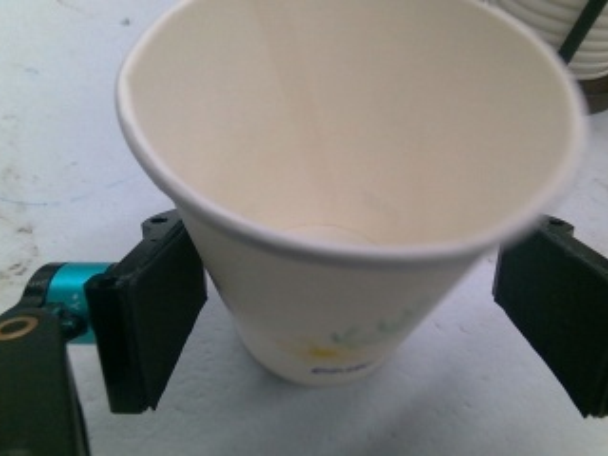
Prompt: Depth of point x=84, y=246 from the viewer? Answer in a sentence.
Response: The scene depth at point x=84, y=246 is 138mm.

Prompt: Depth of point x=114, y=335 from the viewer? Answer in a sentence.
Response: The scene depth at point x=114, y=335 is 67mm.

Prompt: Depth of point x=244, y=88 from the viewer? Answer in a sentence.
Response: The scene depth at point x=244, y=88 is 90mm.

